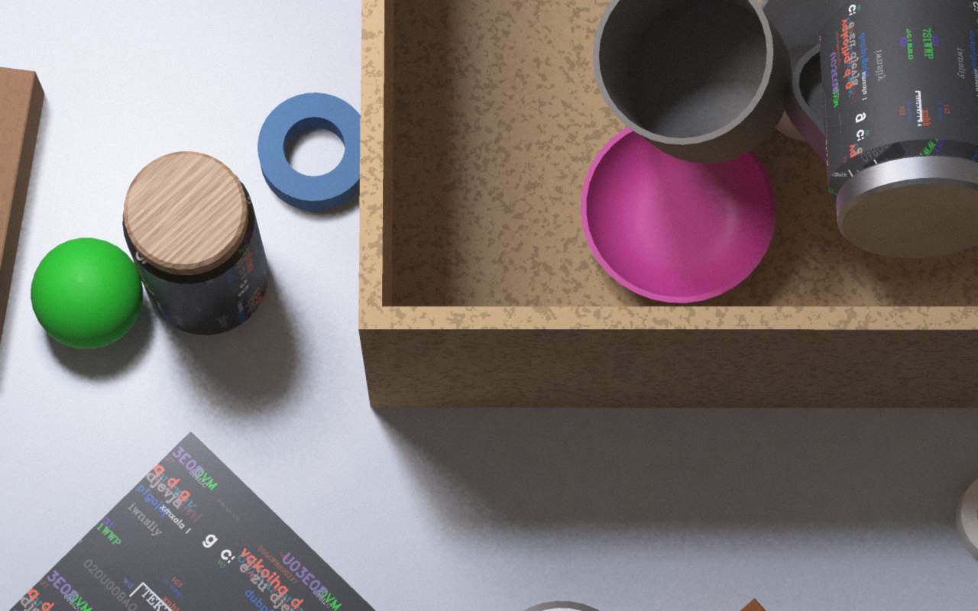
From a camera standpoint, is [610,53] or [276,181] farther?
[276,181]

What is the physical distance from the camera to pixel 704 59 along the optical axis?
5.059ft

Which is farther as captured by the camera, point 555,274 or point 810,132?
point 555,274

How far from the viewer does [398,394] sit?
1.550 meters

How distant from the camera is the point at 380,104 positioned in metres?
1.442

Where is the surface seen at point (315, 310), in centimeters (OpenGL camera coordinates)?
(-8.9, -0.3, -159.2)

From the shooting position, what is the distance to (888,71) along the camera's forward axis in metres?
1.412

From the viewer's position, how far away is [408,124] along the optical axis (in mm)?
1614

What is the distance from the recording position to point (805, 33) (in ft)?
5.281

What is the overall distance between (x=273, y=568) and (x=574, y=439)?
0.554 ft

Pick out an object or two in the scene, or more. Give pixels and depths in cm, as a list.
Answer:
- bowl [675, 219]: 159.8 cm

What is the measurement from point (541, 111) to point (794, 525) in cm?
25.3

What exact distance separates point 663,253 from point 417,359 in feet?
0.591

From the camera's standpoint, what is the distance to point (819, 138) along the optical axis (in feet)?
4.879

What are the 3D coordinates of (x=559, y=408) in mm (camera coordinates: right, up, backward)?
(36, -53, -1580)

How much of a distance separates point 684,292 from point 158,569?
0.301 m

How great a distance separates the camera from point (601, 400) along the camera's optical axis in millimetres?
1564
